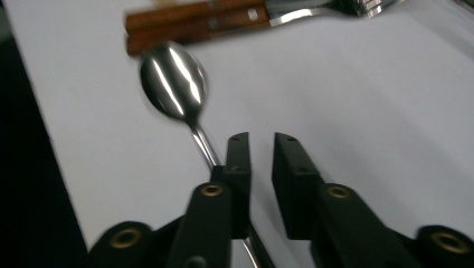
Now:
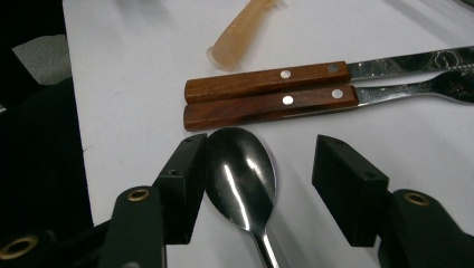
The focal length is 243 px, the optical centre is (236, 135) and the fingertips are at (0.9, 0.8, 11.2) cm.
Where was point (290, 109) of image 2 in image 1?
[215, 31]
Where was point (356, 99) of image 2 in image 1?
[268, 19]
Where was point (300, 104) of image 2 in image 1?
[224, 26]
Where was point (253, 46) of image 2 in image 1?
out of view
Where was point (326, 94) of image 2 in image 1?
[245, 15]
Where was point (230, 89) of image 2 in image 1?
[166, 19]
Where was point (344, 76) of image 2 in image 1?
[260, 2]
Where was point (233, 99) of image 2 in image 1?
[168, 27]
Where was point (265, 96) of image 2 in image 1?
[195, 22]
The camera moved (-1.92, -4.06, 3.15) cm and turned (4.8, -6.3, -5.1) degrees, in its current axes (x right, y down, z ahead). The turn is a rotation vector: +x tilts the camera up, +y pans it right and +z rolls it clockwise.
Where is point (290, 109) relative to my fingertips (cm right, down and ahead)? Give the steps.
Match in image 1: (215, 31)
Lens distortion: small
Without the rotation = (215, 31) rotated by (-4.8, 6.3, 5.1) degrees = (250, 54)
Parallax in y = 54 - 109 = -55 px
Pixels from centre = 54 - 135 = -81 px
Depth = (focal length · move down - pixels from centre · move ahead) / parallax = (243 · (-4.06) - (-81) · 3.15) / (-55) = (-986.58 - (-255.15)) / (-55) = -731.43 / (-55) = 13.3 cm
Right of the camera = (x - centre x) · depth / focal length = (290 - 236) · 13.3 / 243 = 3.0 cm
Down from the camera = (y - centre y) · depth / focal length = (109 - 135) · 13.3 / 243 = -1.4 cm
Offset = (right, down, depth) - fingertips = (3.0, -1.4, 13.3) - (0.9, 0.8, 11.2) = (2.1, -2.2, 2.1) cm
Between the fingers? no
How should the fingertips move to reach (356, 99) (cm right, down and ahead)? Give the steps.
Match in image 1: (268, 19)
Lens distortion: small
Without the rotation = (268, 19) rotated by (-4.8, 6.3, 5.1) degrees = (303, 45)
Parallax in y = 45 - 99 = -54 px
Pixels from centre = 45 - 135 = -90 px
Depth = (focal length · move down - pixels from centre · move ahead) / parallax = (243 · (-4.06) - (-90) · 3.15) / (-54) = (-986.58 - (-283.5)) / (-54) = -703.08 / (-54) = 13.0 cm
Right of the camera = (x - centre x) · depth / focal length = (356 - 236) · 13.0 / 243 = 6.4 cm
Down from the camera = (y - centre y) · depth / focal length = (99 - 135) · 13.0 / 243 = -1.9 cm
Offset = (right, down, depth) - fingertips = (6.4, -1.9, 13.0) - (0.9, 0.8, 11.2) = (5.5, -2.7, 1.8) cm
Between the fingers? no
